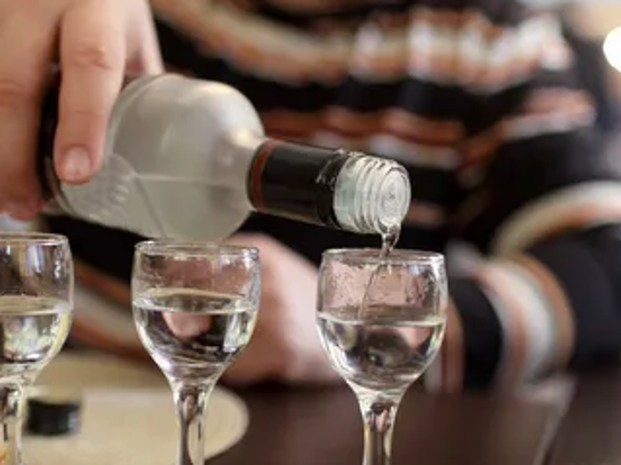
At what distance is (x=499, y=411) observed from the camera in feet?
2.74

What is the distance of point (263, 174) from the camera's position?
549mm

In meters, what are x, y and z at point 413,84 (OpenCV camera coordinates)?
(0.13, -0.19, 1.38)

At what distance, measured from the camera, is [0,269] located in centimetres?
53

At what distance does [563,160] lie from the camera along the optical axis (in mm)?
1272

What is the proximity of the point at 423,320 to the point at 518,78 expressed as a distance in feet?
3.00

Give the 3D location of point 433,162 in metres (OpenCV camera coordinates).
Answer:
(0.16, -0.09, 1.39)

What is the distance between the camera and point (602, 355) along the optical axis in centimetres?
111

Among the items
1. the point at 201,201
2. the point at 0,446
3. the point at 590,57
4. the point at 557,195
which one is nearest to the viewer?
the point at 0,446

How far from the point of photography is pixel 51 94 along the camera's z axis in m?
0.65

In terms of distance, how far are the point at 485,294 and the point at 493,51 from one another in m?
0.46

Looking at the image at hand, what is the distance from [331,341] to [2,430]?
176 millimetres

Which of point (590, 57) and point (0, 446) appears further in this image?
point (590, 57)

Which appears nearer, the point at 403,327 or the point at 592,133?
the point at 403,327

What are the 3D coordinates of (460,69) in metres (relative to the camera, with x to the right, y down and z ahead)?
(0.19, -0.21, 1.39)

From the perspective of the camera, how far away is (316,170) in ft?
1.69

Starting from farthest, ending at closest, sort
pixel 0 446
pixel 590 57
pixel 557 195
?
pixel 590 57, pixel 557 195, pixel 0 446

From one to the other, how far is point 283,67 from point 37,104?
0.75 metres

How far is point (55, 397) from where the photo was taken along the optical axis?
730mm

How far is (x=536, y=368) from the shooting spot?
3.47 ft

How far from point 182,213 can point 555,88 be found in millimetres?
830
